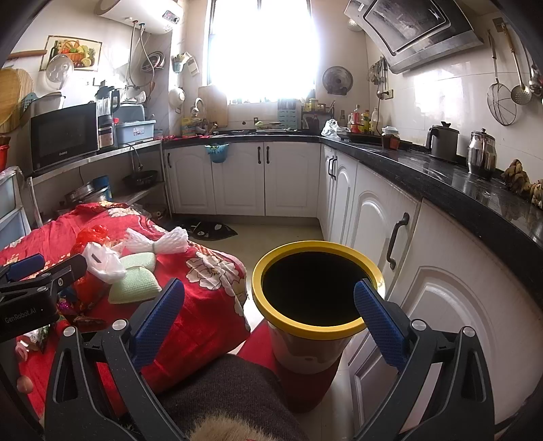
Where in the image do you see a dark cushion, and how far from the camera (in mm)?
(224, 394), 184 mm

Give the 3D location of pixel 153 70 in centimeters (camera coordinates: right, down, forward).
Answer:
(-104.2, -136.5, 126.1)

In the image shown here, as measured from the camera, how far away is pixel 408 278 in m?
0.311

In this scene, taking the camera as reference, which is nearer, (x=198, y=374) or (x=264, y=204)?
(x=198, y=374)

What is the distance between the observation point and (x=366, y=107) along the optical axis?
5.369 feet

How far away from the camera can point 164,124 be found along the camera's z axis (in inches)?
64.22

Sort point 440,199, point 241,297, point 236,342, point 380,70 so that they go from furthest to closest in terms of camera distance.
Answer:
point 380,70 > point 241,297 > point 236,342 > point 440,199

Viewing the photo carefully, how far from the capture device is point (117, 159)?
133.6 cm

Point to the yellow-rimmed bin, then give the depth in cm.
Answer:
(316, 288), 53.1 cm

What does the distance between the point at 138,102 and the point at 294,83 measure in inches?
56.61

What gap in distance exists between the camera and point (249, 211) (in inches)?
65.72

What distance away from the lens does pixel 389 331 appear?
0.218 ft

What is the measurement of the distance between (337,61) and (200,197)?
1826 millimetres

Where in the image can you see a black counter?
(441,176)

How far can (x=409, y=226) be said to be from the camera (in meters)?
0.322

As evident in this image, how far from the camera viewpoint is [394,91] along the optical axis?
1.118m

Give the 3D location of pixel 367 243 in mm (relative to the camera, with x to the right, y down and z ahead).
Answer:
(281, 60, 556)

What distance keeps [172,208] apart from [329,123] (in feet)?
4.889

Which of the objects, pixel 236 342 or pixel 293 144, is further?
pixel 293 144

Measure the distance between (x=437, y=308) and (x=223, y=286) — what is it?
0.336m
